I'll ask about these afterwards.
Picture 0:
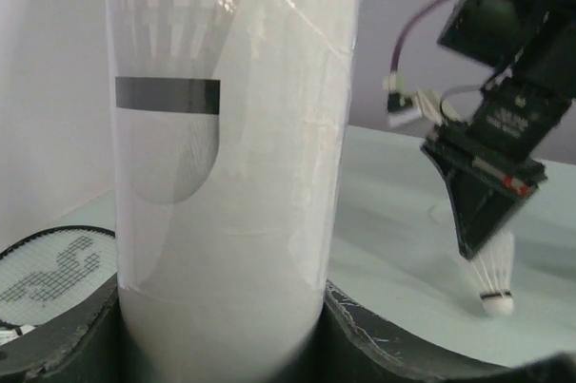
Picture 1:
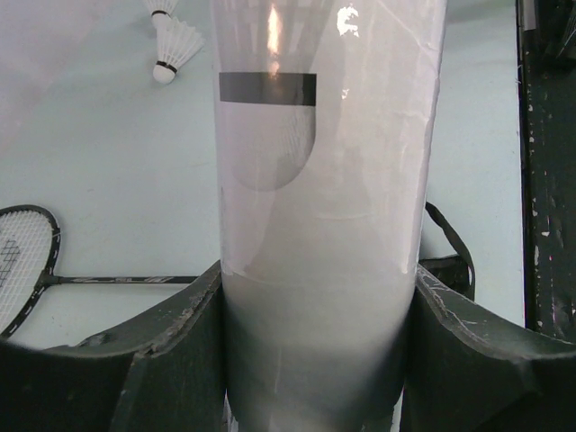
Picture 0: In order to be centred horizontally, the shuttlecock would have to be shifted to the left.
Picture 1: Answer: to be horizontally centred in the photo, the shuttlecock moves right.
